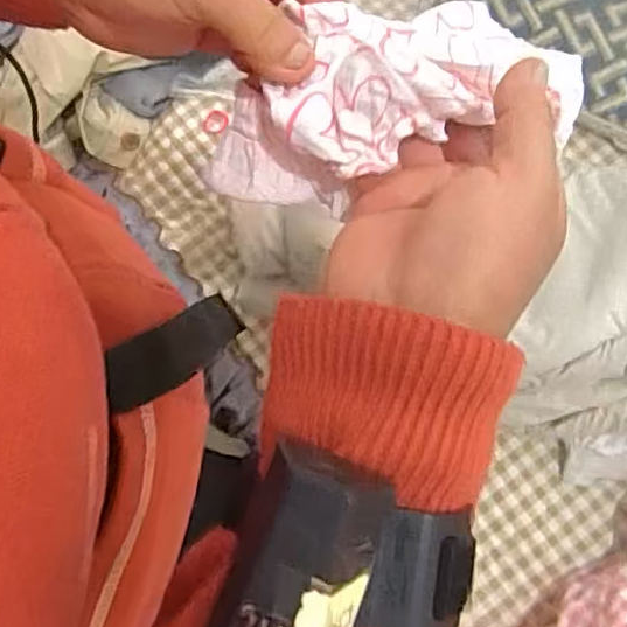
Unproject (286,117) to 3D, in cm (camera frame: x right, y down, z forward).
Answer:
(-0.9, -7.6, 26.3)

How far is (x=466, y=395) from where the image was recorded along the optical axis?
213 millimetres

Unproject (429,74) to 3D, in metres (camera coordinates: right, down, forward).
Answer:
(0.044, -0.090, 0.254)

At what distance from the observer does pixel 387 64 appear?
0.808 feet

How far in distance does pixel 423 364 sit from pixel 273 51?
13.3 cm

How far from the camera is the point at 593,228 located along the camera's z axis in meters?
0.620

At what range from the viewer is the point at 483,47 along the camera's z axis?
264 millimetres

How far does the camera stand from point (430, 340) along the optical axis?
209 mm

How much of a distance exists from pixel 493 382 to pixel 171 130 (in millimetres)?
629

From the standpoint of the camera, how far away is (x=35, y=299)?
24.0 cm

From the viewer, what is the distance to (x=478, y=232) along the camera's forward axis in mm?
217

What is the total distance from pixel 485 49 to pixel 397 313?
122mm

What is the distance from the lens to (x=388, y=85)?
251mm

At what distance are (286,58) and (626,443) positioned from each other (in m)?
0.538

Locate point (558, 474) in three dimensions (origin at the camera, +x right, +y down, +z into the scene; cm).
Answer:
(23.9, 15.0, 69.6)

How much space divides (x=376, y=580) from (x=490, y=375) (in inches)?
2.64

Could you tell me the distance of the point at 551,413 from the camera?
0.628m
